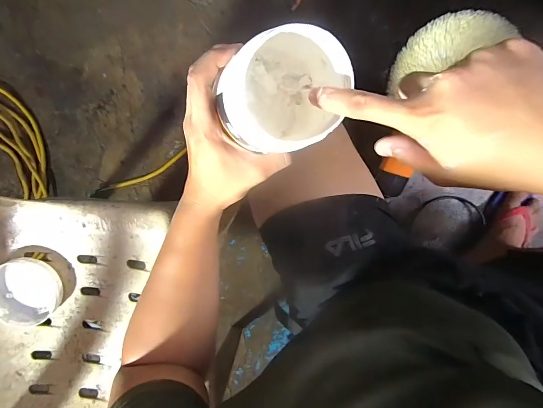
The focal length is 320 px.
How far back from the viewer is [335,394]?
24.2 cm

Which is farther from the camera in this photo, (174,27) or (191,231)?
(174,27)

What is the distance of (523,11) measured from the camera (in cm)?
96.2

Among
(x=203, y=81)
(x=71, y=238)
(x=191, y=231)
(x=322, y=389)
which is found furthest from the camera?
(x=71, y=238)

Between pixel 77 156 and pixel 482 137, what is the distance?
84.6cm

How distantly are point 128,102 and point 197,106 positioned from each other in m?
0.59

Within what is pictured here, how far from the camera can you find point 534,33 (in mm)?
957

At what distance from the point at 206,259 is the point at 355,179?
26.9 cm

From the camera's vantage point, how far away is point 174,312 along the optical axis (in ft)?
1.12

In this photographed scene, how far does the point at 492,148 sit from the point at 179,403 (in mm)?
300

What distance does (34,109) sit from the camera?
0.76 meters

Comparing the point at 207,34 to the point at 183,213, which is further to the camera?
the point at 207,34

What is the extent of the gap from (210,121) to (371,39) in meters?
0.65

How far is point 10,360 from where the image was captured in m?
0.43

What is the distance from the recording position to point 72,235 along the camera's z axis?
0.41m

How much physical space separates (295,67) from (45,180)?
74.8 cm

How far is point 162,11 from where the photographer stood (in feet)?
2.42

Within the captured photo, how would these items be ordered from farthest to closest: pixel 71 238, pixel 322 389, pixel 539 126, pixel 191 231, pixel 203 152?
pixel 71 238, pixel 191 231, pixel 203 152, pixel 322 389, pixel 539 126

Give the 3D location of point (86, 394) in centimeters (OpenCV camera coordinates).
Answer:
(-27.9, 28.6, 45.5)

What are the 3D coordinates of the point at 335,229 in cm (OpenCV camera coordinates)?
(9.6, 4.0, 50.7)

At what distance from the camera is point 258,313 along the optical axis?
83.9 centimetres

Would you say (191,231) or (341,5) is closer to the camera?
(191,231)

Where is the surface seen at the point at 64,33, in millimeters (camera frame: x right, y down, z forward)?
(-506, -415, 732)
